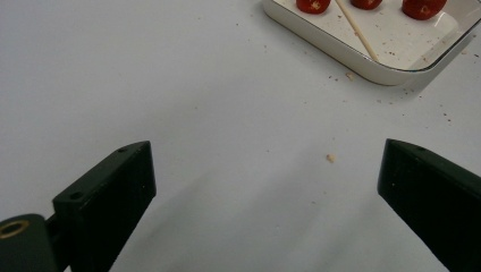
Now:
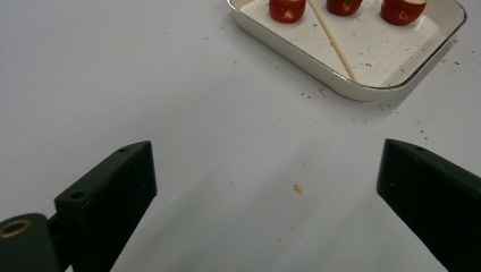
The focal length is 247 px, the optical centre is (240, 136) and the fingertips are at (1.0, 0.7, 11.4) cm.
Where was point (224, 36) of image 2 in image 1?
[253, 24]
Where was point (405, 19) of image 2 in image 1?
[426, 13]
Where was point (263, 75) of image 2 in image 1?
[292, 59]
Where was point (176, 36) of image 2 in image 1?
[208, 22]
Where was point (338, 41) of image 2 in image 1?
[362, 31]
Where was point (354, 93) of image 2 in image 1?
[380, 76]
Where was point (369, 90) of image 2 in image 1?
[394, 72]
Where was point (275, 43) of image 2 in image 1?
[303, 29]
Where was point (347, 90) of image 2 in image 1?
[373, 73]
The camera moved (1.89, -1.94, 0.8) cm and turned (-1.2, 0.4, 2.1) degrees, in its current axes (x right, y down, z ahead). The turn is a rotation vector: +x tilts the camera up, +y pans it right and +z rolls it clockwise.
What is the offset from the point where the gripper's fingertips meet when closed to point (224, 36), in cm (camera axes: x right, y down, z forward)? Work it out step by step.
Same point in image 1: (253, 24)
Lens distortion: small
With the camera's turn undone = (253, 24) rotated by (1.2, -0.4, -2.1) degrees = (247, 17)
Shift in x = 247 − 224 = 23 px
Pixels from centre = 247 − 240 = 7 px
Depth = (focal length × move right − pixels from centre × move ahead) / shift = (247 × 1.89 − 7 × 0.8) / 23 = (466.83 − 5.6) / 23 = 461.23 / 23 = 20.1 cm
Right of the camera = (x − centre x) × depth / focal length = (224 − 240) × 20.1 / 247 = -1.3 cm
Down from the camera = (y − centre y) × depth / focal length = (36 − 136) × 20.1 / 247 = -8.1 cm
From the fingertips = (right, down, depth) − fingertips = (-1.3, -8.1, 20.1) − (1.0, 0.7, 11.4) = (-2.3, -8.8, 8.7) cm
If I closed now, would that point be between the fingertips? no
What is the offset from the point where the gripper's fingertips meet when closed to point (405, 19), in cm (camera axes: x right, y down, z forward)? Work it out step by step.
Same point in image 1: (426, 13)
Lens distortion: small
With the camera's turn undone = (426, 13) rotated by (1.2, -0.4, -2.1) degrees = (421, 0)
Shift in y = 0 − 19 = -19 px
Pixels from centre = 0 − 136 = -136 px
Depth = (focal length × move down − pixels from centre × move ahead) / shift = (247 × (-1.94) − (-136) × 0.8) / (-19) = (-479.18 − (-108.8)) / (-19) = -370.38 / (-19) = 19.5 cm
Right of the camera ≈ 13.2 cm
Down from the camera ≈ -9.3 cm
From the fingertips = (right, down, depth) − fingertips = (13.2, -9.3, 19.5) − (1.0, 0.7, 11.4) = (12.2, -10.0, 8.1) cm
If I closed now, would that point be between the fingertips? no
